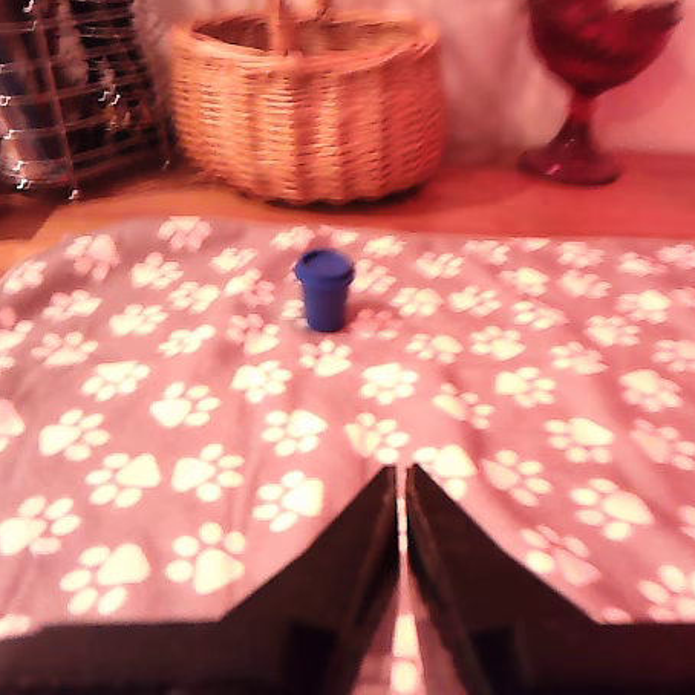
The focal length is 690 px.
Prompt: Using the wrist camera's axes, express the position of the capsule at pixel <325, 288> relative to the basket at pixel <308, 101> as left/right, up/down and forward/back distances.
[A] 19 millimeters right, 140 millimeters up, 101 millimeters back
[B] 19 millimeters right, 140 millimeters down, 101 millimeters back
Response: B

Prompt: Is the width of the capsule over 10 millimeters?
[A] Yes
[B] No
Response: A

